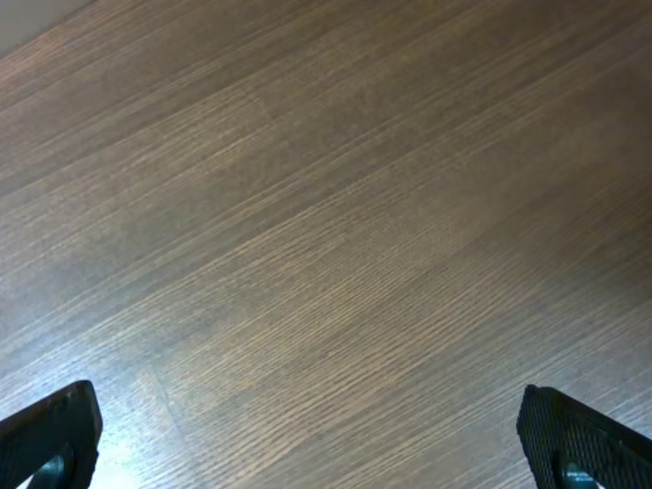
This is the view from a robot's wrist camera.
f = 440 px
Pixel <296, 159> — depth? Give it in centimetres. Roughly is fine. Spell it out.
thirty-three centimetres

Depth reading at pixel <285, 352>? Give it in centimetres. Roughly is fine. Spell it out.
thirty centimetres

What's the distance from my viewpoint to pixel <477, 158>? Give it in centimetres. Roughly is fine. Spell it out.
thirty-two centimetres

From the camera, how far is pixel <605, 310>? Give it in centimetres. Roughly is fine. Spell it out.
thirty centimetres

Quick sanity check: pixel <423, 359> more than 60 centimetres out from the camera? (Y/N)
N

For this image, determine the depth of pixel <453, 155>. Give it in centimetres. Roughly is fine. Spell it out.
thirty-two centimetres

